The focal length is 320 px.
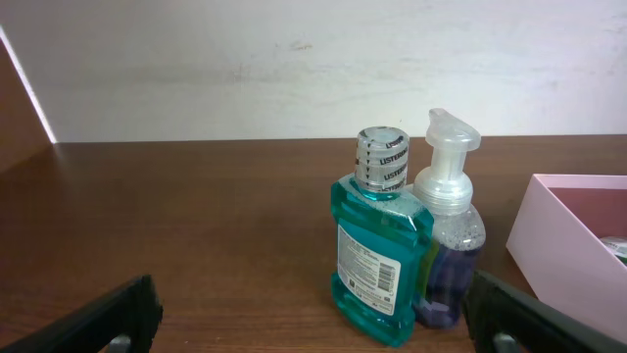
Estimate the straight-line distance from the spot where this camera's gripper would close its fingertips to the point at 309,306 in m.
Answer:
0.214

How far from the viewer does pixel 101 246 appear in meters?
0.370

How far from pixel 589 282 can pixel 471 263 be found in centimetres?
8.8

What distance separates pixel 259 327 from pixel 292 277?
0.203 feet

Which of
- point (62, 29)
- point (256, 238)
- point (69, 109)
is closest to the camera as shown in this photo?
point (256, 238)

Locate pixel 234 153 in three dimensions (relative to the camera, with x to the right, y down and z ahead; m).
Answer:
(-0.148, -0.044, 0.587)

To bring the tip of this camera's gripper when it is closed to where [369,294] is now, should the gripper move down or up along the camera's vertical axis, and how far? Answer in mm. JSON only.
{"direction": "down", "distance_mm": 54}

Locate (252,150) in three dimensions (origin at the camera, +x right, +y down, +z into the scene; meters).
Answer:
(-0.117, -0.050, 0.594)

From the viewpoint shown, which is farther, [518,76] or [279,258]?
[518,76]

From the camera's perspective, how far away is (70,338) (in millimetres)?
62

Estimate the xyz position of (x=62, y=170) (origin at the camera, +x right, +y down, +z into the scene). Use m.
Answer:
(-0.439, -0.013, 0.546)

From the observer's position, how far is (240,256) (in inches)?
13.81

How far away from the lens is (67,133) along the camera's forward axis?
2.119ft

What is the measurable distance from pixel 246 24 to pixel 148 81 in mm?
218

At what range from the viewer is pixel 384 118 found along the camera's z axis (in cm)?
61.8

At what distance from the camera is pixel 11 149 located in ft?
1.868

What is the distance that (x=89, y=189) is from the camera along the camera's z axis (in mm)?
486

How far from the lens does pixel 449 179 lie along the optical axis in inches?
9.01

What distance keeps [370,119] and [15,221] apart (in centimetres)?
57.3

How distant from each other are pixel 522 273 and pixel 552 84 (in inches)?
16.95

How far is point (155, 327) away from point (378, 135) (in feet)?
0.481

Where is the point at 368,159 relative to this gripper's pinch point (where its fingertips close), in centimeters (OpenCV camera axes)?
(3.3, -4.4, 9.4)

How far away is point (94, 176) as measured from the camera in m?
0.524

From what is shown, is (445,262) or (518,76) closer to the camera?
(445,262)

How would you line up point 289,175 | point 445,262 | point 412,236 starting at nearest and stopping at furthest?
point 412,236 → point 445,262 → point 289,175

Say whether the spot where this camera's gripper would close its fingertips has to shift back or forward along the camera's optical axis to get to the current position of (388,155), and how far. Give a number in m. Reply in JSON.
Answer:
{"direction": "forward", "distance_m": 0.089}

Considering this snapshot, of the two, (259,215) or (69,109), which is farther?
(69,109)
